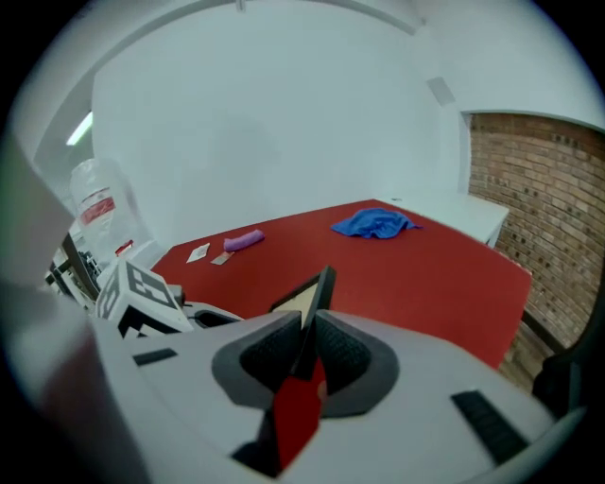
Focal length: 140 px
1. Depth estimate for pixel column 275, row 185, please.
Roughly 65.7cm.
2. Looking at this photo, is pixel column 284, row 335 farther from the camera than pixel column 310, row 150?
No.
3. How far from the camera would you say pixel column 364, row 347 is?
Roughly 5.6cm.
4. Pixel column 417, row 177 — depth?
Roughly 81.1cm.
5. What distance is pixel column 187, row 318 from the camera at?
Roughly 13.6cm.
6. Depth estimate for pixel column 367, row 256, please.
Roughly 34.0cm.
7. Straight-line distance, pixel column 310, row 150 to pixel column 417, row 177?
Roughly 78.9cm.
